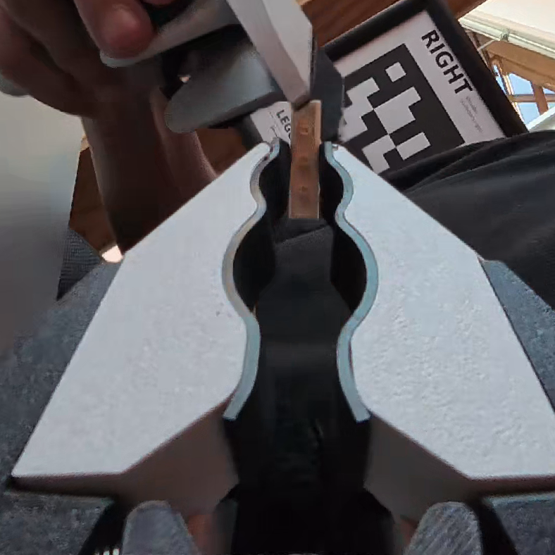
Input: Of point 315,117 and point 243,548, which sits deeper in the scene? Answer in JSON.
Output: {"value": "point 243,548"}
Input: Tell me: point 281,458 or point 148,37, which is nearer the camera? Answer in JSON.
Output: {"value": "point 148,37"}
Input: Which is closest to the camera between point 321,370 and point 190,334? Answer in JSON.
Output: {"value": "point 190,334"}
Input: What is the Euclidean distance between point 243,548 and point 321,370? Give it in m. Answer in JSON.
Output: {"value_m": 0.084}
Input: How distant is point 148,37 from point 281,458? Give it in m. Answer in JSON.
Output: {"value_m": 0.177}
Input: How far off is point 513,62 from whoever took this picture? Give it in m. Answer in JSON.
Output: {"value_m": 3.903}
